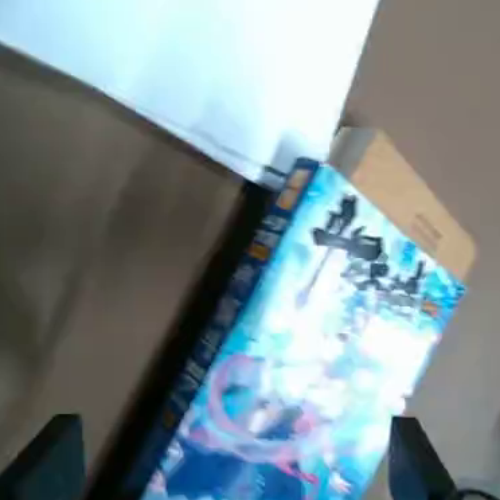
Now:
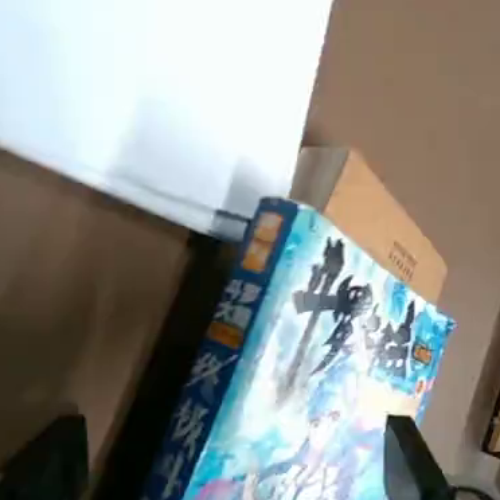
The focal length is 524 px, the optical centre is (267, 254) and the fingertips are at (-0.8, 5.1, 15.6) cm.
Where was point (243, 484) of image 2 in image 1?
[263, 365]
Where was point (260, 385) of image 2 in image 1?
[281, 292]
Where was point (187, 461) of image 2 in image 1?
[222, 336]
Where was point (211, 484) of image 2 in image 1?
[238, 355]
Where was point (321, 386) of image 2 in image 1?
[333, 309]
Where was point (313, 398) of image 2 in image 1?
[325, 317]
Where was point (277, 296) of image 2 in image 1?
[298, 228]
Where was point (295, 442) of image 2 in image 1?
[306, 347]
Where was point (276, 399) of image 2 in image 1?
[293, 308]
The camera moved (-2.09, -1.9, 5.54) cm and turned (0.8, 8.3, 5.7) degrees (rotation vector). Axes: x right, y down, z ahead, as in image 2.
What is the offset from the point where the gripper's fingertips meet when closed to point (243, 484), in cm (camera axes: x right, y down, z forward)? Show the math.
Match in image 1: (263, 365)
Lens distortion: small
Corrected for the turn = (263, 365) rotated by (-0.8, -8.3, -5.7) degrees = (198, 377)
Shift in y = 377 - 484 = -107 px
Pixels from centre = 377 - 254 = 123 px
Depth = (focal length * move down - pixels from centre * move ahead) / shift = (524 * (-1.9) - 123 * 5.54) / (-107) = (-995.6 - 681.42) / (-107) = -1677.02 / (-107) = 15.7 cm
Right of the camera = (x - centre x) * depth / focal length = (243 - 267) * 15.7 / 524 = -0.7 cm
Down from the camera = (y - centre y) * depth / focal length = (484 - 254) * 15.7 / 524 = 6.9 cm
Offset = (right, down, depth) - fingertips = (-0.7, 6.9, 15.7) - (-0.8, 5.1, 15.6) = (0.1, 1.8, 0.1) cm
Between the fingers? no
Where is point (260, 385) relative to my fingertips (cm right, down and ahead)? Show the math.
Match in image 1: (281, 292)
Lens distortion: small
Corrected for the turn = (281, 292) rotated by (-0.8, -8.3, -5.7) degrees = (209, 302)
Shift in y = 302 - 385 = -83 px
Pixels from centre = 302 - 254 = 48 px
Depth = (focal length * move down - pixels from centre * move ahead) / shift = (524 * (-1.9) - 48 * 5.54) / (-83) = (-995.6 - 265.92) / (-83) = -1261.52 / (-83) = 15.2 cm
Right of the camera = (x - centre x) * depth / focal length = (260 - 267) * 15.2 / 524 = -0.2 cm
Down from the camera = (y - centre y) * depth / focal length = (385 - 254) * 15.2 / 524 = 3.8 cm
Offset = (right, down, depth) - fingertips = (-0.2, 3.8, 15.2) - (-0.8, 5.1, 15.6) = (0.6, -1.3, -0.4) cm
Between the fingers? maybe
